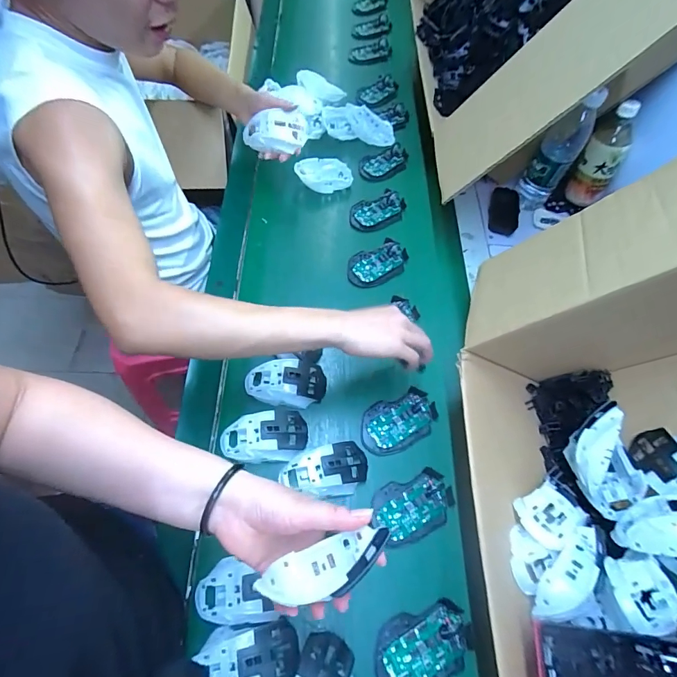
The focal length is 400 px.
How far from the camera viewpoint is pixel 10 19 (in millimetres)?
455

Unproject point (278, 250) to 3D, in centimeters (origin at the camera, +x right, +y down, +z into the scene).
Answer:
(-11.2, -16.4, 73.9)

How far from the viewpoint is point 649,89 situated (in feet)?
2.15

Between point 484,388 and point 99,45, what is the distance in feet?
2.21

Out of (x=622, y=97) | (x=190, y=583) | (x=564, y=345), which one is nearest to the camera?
(x=190, y=583)

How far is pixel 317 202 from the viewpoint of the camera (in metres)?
0.81

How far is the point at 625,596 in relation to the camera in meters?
0.37

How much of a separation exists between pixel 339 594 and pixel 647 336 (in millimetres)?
477

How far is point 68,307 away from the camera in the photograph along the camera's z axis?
1531 millimetres

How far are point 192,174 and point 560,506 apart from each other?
860mm

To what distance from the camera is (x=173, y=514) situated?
0.32 metres

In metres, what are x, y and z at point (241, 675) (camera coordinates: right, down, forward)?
(-0.100, 0.347, 0.409)

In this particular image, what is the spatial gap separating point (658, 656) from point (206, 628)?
1.461ft

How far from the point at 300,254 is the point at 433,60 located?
1.752ft

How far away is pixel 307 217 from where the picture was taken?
79.0 centimetres

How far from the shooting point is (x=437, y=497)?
52.5cm

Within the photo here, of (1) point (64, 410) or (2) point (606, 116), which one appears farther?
(2) point (606, 116)

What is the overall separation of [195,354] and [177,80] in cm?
59.5

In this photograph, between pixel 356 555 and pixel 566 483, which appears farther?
pixel 566 483

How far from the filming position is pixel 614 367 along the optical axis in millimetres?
545

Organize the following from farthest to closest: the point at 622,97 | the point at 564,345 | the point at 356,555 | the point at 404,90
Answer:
the point at 404,90 > the point at 622,97 > the point at 564,345 > the point at 356,555

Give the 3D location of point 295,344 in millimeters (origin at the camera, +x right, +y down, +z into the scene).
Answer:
(-50, 7, 459)

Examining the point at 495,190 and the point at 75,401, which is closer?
the point at 75,401
